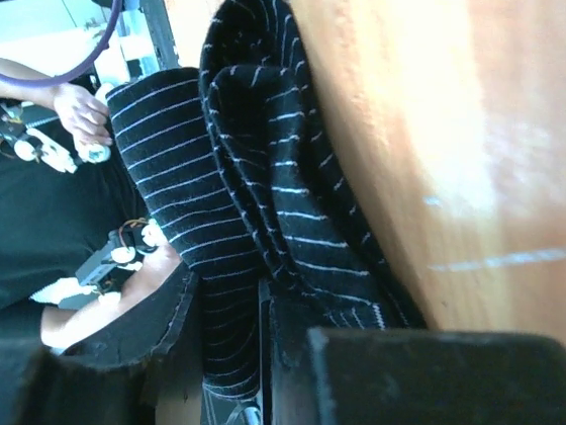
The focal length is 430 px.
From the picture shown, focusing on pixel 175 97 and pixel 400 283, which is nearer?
pixel 400 283

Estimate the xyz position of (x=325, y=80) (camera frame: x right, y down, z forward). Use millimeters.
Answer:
(8, -25, 84)

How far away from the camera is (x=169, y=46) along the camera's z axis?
1.037 ft

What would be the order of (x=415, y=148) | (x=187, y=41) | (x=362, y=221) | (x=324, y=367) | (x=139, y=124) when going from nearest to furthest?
(x=324, y=367) < (x=415, y=148) < (x=362, y=221) < (x=139, y=124) < (x=187, y=41)

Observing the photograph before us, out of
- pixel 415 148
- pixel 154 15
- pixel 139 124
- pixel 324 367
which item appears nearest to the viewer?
pixel 324 367

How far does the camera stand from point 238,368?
122 mm

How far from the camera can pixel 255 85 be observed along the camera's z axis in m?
0.095

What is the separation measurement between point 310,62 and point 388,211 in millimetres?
35

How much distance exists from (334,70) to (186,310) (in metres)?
0.061

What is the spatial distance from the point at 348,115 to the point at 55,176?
0.951 metres

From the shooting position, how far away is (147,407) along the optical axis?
2.59 inches

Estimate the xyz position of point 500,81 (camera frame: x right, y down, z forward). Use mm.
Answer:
(22, -13, 46)

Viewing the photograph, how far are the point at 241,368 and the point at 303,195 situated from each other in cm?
6.2

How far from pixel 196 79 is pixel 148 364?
0.224 feet

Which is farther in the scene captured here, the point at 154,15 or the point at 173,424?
the point at 154,15

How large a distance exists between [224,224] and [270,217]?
19 mm

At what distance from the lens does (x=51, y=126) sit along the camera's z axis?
86.5 centimetres

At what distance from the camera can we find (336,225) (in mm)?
86

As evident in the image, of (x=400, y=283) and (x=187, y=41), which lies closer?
(x=400, y=283)

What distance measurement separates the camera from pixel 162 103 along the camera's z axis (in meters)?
0.106

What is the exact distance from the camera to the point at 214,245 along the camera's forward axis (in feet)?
0.369

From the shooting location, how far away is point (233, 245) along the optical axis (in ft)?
0.368

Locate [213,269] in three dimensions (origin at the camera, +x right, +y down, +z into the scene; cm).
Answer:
(-1.9, 1.5, 11.4)
